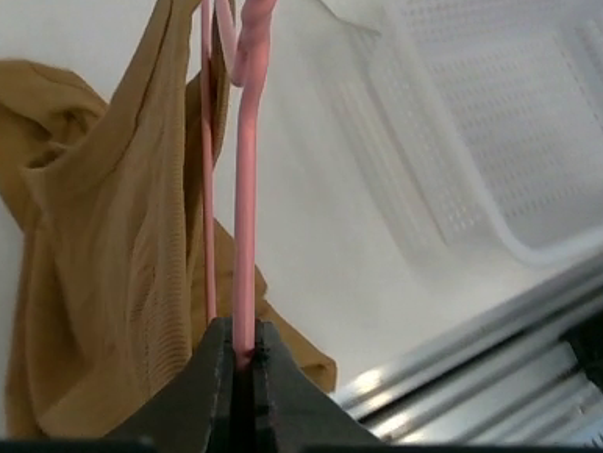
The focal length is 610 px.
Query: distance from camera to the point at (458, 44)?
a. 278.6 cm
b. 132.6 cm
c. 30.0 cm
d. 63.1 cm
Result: d
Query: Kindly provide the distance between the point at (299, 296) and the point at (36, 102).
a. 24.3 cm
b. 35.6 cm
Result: a
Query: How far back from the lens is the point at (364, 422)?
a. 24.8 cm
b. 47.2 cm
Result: b
